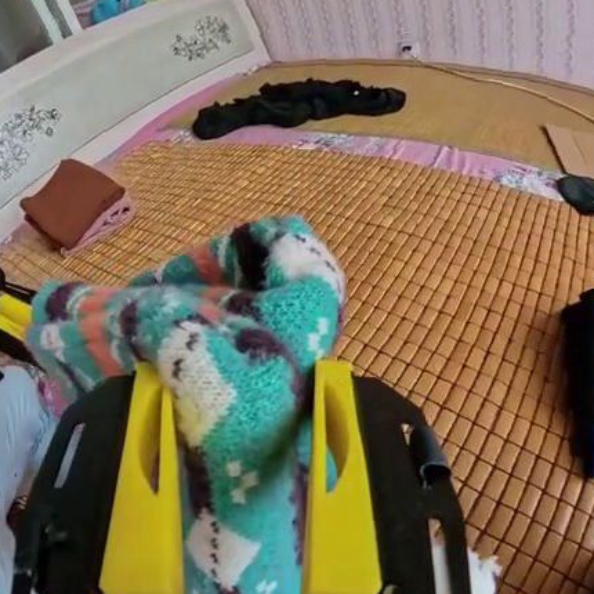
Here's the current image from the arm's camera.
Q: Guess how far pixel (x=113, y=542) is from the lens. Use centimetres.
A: 5.6
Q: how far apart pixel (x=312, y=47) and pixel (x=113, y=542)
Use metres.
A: 2.489
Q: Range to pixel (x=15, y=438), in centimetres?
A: 65.0
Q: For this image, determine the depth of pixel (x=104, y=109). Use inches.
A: 61.8
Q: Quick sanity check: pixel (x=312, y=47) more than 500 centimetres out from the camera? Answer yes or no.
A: No
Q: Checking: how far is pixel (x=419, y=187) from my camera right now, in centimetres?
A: 97.8
